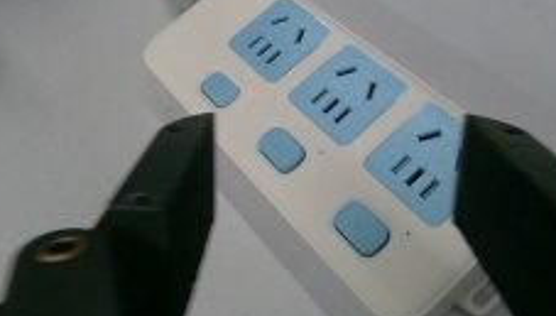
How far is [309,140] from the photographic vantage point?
19.4 cm

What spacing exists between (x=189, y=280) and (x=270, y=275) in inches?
5.02

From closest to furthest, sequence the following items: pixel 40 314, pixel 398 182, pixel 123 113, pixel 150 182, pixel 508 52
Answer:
pixel 40 314, pixel 150 182, pixel 398 182, pixel 508 52, pixel 123 113

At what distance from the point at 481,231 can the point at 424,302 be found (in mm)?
71

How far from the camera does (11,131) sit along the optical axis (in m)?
0.283

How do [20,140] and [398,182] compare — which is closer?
[398,182]

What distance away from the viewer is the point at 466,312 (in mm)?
182

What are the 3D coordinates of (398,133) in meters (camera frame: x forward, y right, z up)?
(0.185, 0.042, 0.009)

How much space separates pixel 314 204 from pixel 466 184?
0.084 m

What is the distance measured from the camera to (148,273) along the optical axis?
0.073 m

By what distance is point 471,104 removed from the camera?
215mm

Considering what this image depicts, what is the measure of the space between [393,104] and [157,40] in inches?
4.51

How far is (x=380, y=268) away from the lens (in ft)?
0.551

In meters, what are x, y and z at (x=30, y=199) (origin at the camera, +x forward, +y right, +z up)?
(0.258, -0.118, -0.020)

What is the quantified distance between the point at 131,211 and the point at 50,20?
11.27 inches

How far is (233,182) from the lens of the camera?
0.756 feet

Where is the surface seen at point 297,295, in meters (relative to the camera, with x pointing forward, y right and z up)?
(0.201, 0.007, -0.050)

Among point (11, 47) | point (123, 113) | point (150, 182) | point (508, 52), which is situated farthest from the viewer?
point (11, 47)

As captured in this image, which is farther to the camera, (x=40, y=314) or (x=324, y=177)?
(x=324, y=177)

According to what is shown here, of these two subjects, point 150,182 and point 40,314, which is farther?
point 150,182

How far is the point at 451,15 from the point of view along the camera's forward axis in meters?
0.236

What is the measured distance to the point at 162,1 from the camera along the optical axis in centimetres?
29.7

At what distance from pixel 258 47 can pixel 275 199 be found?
6.9cm
